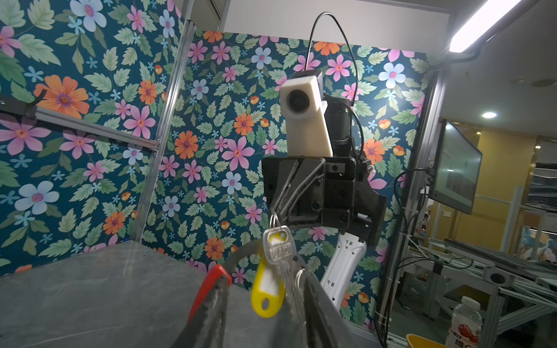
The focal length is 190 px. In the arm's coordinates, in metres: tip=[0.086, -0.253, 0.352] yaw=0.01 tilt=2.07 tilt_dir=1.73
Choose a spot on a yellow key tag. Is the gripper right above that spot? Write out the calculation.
Yellow key tag: pixel (267, 289)
Going straight down, the gripper lands: below the image
Error right in the image ≈ 0.005 m
Error up in the image ≈ 0.034 m
Image right, in the arm's axes = (cos(yaw), sin(yaw)) = (cos(0.01), sin(0.01)) = (1.000, 0.010)
Image up, in the arm's axes = (-sin(yaw), cos(yaw)) = (-0.010, 1.000)
Move = error right * image right + error up * image up = 0.005 * (1.000, 0.010) + 0.034 * (-0.010, 1.000) = (0.005, 0.034) m
Target = tip + move = (0.086, -0.253) + (0.005, 0.034) = (0.091, -0.219) m
Length of the move = sqrt(0.005^2 + 0.034^2) = 0.034 m
Lined up (within 0.02 m)? 0.034 >= 0.02, so no
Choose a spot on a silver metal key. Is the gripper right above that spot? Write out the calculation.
Silver metal key: pixel (278, 246)
Going straight down, the gripper lands: below the image
Error right in the image ≈ 0.006 m
Error up in the image ≈ 0.036 m
Image right, in the arm's axes = (cos(yaw), sin(yaw)) = (cos(0.01), sin(0.01)) = (1.000, 0.010)
Image up, in the arm's axes = (-sin(yaw), cos(yaw)) = (-0.010, 1.000)
Move = error right * image right + error up * image up = 0.006 * (1.000, 0.010) + 0.036 * (-0.010, 1.000) = (0.006, 0.036) m
Target = tip + move = (0.086, -0.253) + (0.006, 0.036) = (0.092, -0.217) m
Length of the move = sqrt(0.006^2 + 0.036^2) = 0.036 m
Lined up (within 0.02 m)? 0.036 >= 0.02, so no
